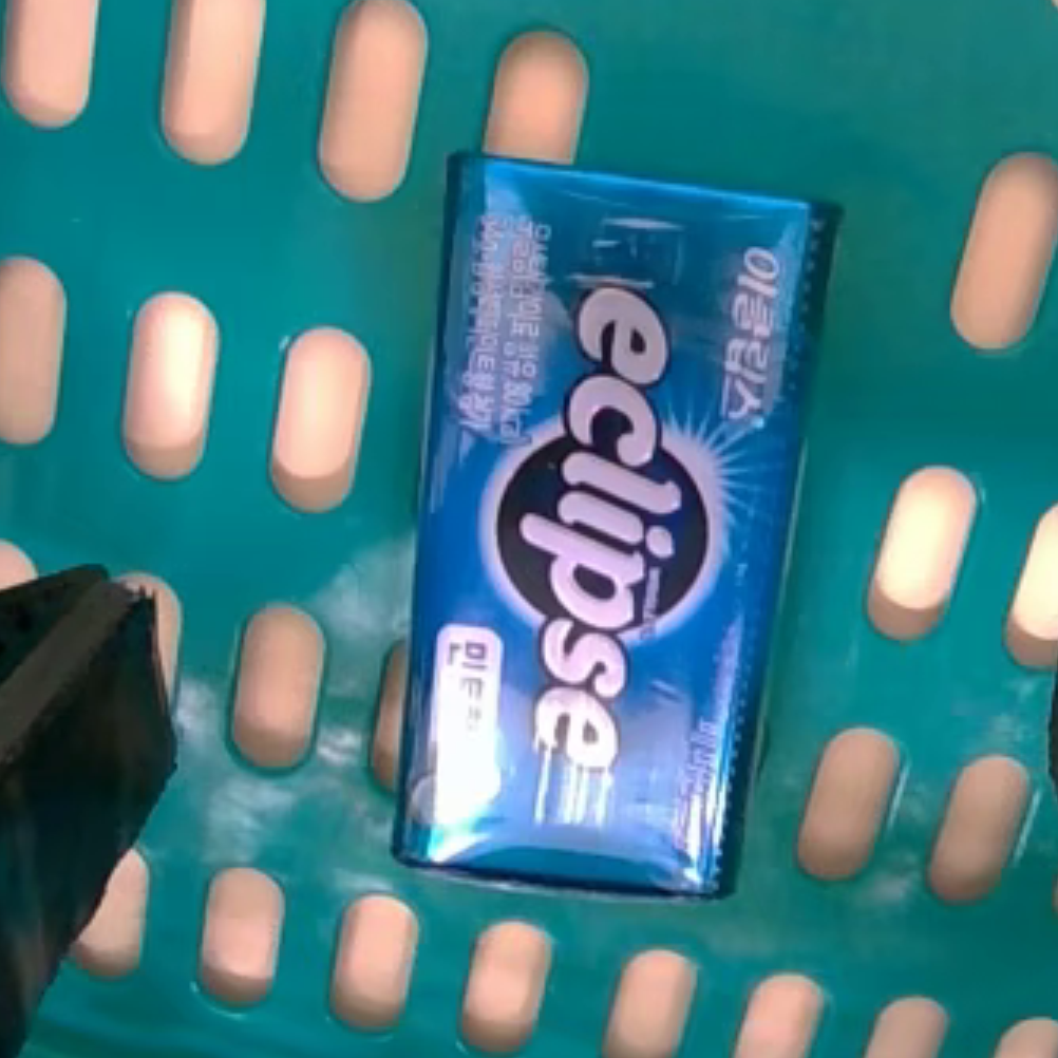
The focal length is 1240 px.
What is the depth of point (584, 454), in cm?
12.9
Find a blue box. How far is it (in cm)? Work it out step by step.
Location: (628, 321)
Edges: (548, 882), (645, 182)
Size in pixels = √((645 − 548)² + (882 − 182)²) = 707 px
Actual size ≈ 7.8 cm
Depth = focal length × actual size / size in pixels = 1240 × 7.8 / 707 = 13.7 cm
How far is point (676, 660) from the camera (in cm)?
13.5
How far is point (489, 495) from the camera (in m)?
0.131
